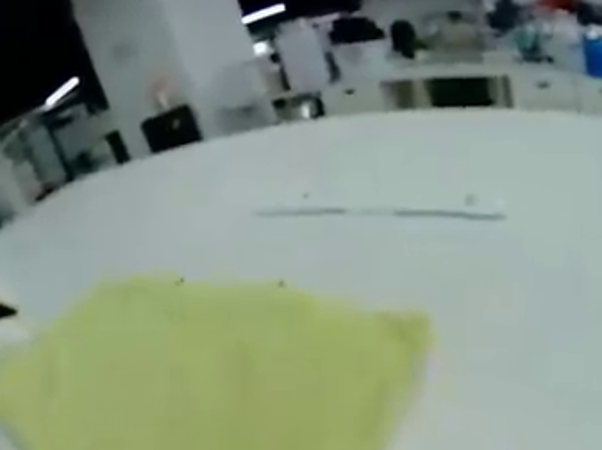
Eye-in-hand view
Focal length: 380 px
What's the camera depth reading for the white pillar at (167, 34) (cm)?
249.4
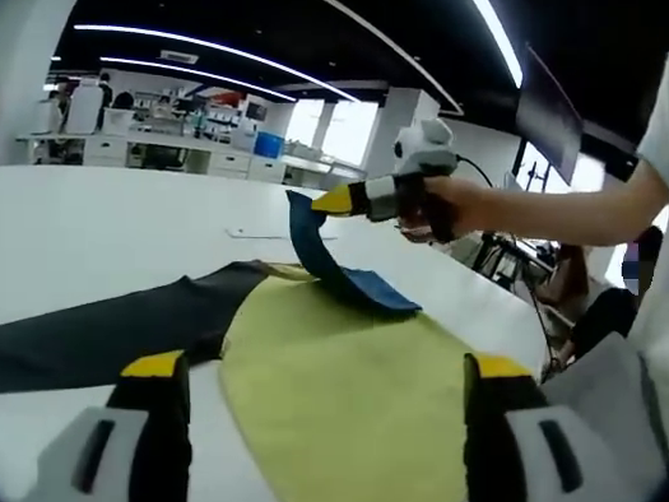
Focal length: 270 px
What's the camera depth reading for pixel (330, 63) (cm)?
418.9
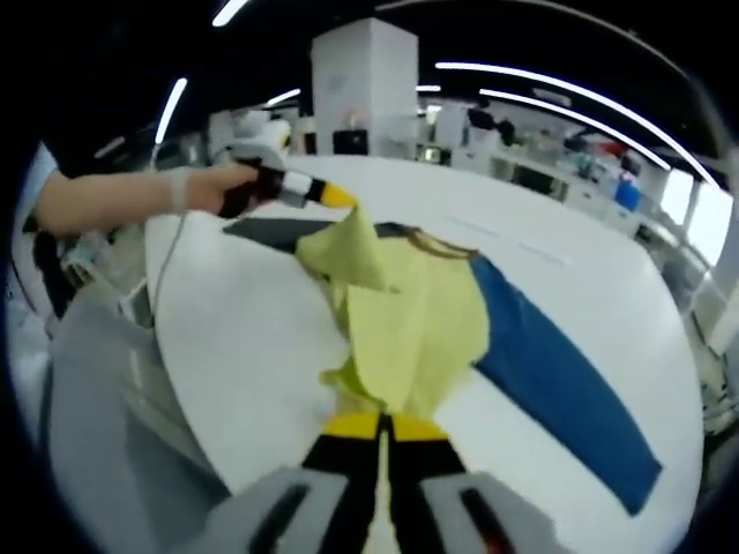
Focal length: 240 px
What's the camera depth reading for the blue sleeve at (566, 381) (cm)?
19.8
